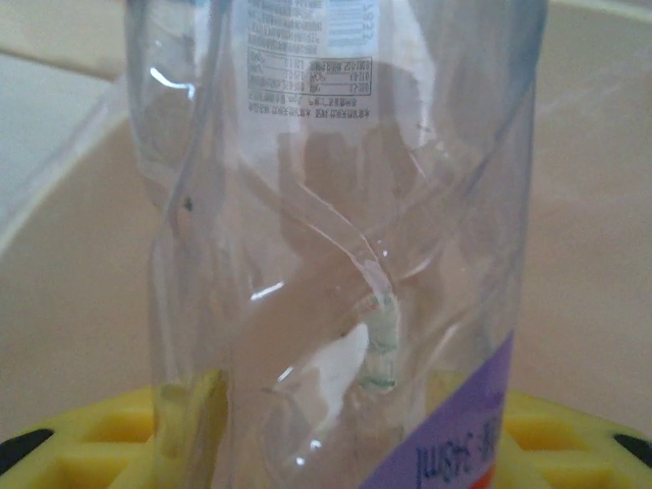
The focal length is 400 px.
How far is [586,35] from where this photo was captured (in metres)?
0.119

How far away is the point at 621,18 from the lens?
0.115 m

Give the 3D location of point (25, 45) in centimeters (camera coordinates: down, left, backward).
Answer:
(-23.5, 35.1, -46.8)

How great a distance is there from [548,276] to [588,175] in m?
0.078

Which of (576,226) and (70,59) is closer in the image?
(576,226)

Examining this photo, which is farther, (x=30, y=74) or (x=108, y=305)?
(x=30, y=74)

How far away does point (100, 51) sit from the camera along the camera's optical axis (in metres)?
0.439

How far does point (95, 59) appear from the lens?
0.455 metres

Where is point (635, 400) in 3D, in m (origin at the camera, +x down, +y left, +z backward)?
(0.075, -0.150, -0.191)

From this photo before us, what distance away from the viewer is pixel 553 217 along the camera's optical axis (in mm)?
191

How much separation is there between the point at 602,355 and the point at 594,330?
1.3cm

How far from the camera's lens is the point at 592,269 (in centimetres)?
19.8

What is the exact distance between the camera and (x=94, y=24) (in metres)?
0.403

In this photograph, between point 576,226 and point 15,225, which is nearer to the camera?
point 15,225

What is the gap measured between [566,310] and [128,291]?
0.215 meters

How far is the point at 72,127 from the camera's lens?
17.76 inches

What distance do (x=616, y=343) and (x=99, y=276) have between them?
0.228 metres

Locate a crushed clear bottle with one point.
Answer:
(335, 234)
